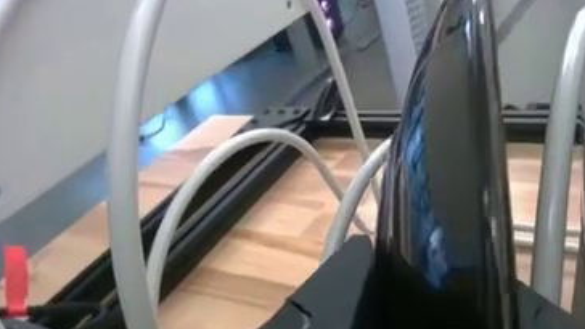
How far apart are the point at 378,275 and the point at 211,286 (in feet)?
1.016

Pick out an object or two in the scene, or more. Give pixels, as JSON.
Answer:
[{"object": "dark plate", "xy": [449, 172]}]

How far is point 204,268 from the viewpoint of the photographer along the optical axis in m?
0.406

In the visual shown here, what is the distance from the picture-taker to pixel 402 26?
174.2 centimetres

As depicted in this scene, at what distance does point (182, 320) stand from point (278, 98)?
8.912ft

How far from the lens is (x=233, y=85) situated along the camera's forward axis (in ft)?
11.280

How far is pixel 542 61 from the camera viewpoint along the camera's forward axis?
231.4 cm

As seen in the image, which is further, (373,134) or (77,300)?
(373,134)

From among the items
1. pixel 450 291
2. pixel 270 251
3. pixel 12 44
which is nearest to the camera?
pixel 450 291

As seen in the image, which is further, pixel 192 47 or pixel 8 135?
pixel 192 47

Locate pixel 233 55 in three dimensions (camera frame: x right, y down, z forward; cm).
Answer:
(-2.2, -4.2, 20.6)

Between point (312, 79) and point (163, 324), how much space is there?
2.772m

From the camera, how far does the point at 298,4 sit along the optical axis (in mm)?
235

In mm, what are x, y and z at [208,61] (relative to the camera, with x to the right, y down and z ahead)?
(-29, -37, 194)

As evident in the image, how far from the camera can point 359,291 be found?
7.8 centimetres

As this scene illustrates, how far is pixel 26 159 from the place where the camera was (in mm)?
144

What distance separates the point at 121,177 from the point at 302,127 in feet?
1.386

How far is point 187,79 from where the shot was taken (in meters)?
0.187
